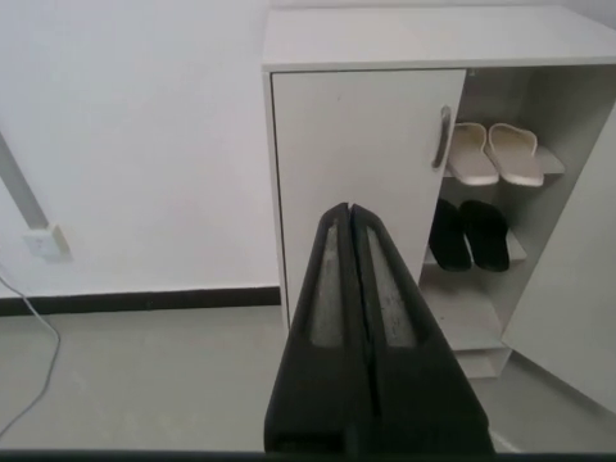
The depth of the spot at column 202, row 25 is 27.6 inches.
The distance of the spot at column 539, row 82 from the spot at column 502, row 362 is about 22.8 inches.
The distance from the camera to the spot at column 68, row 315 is 44.5 inches.
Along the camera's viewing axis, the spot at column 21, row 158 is 33.1 inches out.
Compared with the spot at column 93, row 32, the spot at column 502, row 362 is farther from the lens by 8.4 inches.
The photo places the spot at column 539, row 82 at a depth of 29.4 inches.
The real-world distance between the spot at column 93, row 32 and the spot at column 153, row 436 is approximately 31.1 inches.
